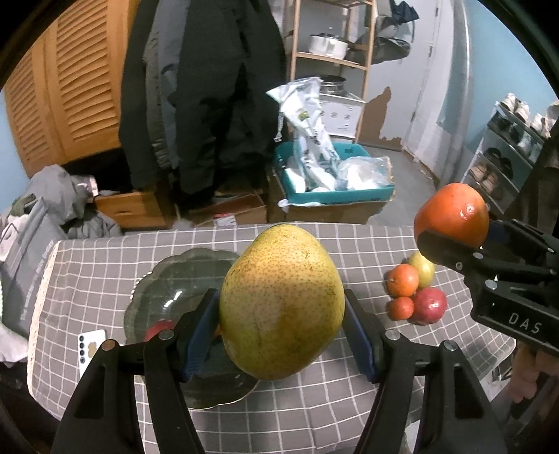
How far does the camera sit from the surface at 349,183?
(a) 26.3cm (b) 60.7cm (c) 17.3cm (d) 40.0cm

b

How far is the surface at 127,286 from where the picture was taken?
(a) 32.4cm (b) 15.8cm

a

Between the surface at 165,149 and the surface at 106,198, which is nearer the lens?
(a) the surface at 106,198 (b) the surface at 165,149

b

